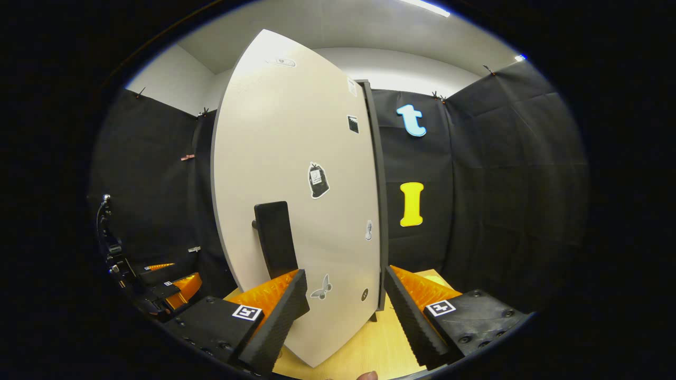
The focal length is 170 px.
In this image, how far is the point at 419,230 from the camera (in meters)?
0.865

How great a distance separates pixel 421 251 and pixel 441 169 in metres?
0.565

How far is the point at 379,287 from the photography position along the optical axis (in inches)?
13.99

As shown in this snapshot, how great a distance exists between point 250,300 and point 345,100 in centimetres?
34.7

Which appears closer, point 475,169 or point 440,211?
point 475,169

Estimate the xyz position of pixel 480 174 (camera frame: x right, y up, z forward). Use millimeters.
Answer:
(724, 113, 638)

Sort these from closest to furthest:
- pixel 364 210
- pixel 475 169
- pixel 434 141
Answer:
pixel 364 210 → pixel 475 169 → pixel 434 141

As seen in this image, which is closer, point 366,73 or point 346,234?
point 346,234

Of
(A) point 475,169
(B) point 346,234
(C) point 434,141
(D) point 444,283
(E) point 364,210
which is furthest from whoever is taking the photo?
(C) point 434,141

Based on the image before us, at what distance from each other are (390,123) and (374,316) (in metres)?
1.043

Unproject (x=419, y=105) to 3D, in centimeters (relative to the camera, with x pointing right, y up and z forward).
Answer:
(52.1, 64.8, 86.1)

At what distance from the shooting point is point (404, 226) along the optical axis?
0.866 metres

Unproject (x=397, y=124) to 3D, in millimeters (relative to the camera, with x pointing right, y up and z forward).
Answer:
(336, 449, 855)

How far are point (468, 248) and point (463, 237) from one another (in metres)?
0.081

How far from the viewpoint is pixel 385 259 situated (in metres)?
0.349

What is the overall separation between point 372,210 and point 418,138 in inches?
30.42

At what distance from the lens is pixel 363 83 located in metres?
0.346

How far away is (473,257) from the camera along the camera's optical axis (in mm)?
627

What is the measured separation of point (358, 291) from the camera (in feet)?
0.904

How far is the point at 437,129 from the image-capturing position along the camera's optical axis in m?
0.856

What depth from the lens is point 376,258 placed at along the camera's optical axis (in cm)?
33.6

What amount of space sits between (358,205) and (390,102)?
2.990 ft
